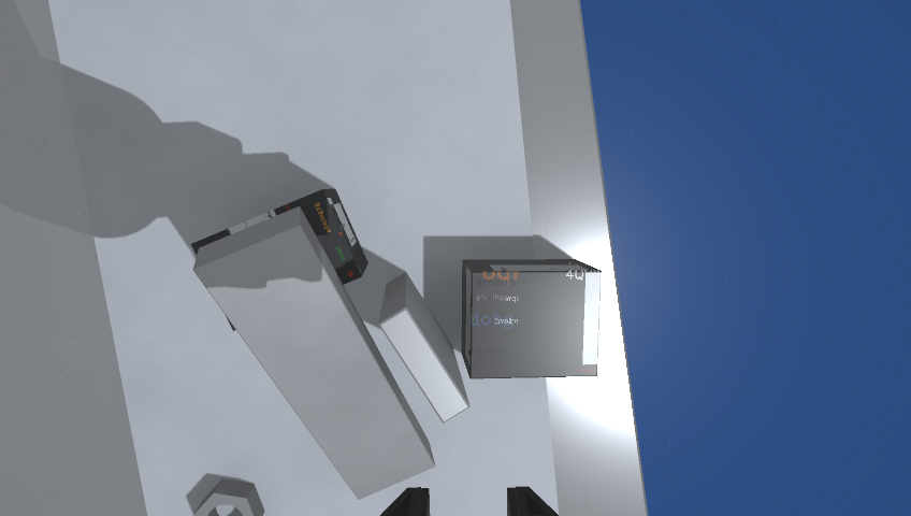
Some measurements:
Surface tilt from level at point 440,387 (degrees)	0
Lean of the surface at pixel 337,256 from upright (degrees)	90
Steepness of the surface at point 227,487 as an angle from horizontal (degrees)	90
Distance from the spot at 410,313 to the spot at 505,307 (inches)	3
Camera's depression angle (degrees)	82
